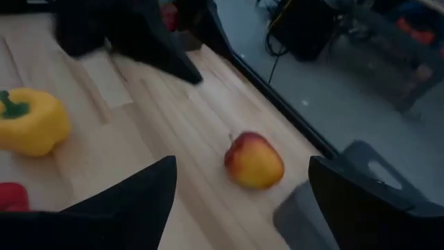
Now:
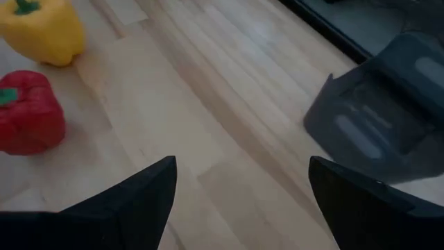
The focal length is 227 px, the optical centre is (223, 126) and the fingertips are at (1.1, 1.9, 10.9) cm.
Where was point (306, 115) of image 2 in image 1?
[277, 211]
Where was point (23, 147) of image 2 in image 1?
out of view
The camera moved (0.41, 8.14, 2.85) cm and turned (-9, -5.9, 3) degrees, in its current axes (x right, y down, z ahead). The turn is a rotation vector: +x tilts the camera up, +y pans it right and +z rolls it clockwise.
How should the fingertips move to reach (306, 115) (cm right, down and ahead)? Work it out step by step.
Same point in image 1: (277, 211)
Lens distortion: small
With the camera's turn undone = (277, 211) rotated by (9, 5.9, -3) degrees = (303, 171)
Shift in y = 171 - 115 = 56 px
Pixels from centre = 171 - 126 = 45 px
Depth = (focal length × move down - pixels from centre × move ahead) / shift = (227 × 8.14 - 45 × 2.85) / 56 = (1847.78 - 128.25) / 56 = 1719.53 / 56 = 30.7 cm
Right of the camera = (x - centre x) × depth / focal length = (306 - 223) × 30.7 / 227 = 11.2 cm
Down from the camera = (y - centre y) × depth / focal length = (115 - 126) × 30.7 / 227 = -1.5 cm
From the fingertips = (right, down, depth) - fingertips = (11.2, -1.5, 30.7) - (1.1, 1.9, 10.9) = (10.1, -3.4, 19.8) cm
Between the fingers? no
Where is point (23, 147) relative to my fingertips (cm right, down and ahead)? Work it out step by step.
Same point in image 1: out of view, so can't triangulate
Estimated depth ≈ 20.7 cm
Right of the camera ≈ -18.6 cm
Down from the camera ≈ 2.0 cm
From the fingertips = (right, down, depth) - fingertips = (-18.6, 2.0, 20.7) - (1.1, 1.9, 10.9) = (-19.7, 0.1, 9.8) cm
Between the fingers? no
